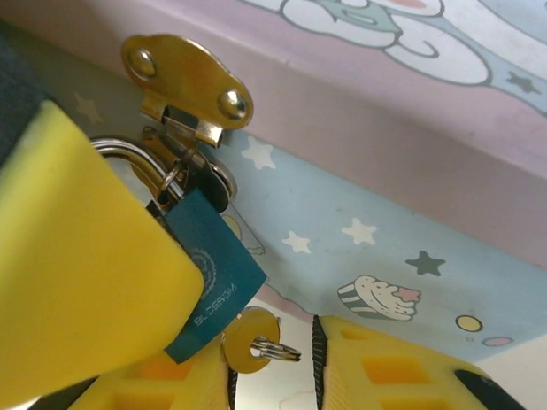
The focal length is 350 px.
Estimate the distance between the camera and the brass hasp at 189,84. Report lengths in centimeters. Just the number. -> 5.2
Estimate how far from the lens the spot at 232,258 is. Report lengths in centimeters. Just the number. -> 6.5
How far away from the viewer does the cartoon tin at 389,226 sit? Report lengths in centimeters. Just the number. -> 6.5
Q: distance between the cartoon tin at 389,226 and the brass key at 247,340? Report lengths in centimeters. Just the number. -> 3.7
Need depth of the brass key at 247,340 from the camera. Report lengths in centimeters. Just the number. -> 7.2
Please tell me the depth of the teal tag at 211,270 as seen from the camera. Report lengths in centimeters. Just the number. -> 6.3
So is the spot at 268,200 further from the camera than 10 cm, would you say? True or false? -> False.
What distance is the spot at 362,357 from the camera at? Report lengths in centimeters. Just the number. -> 7.0
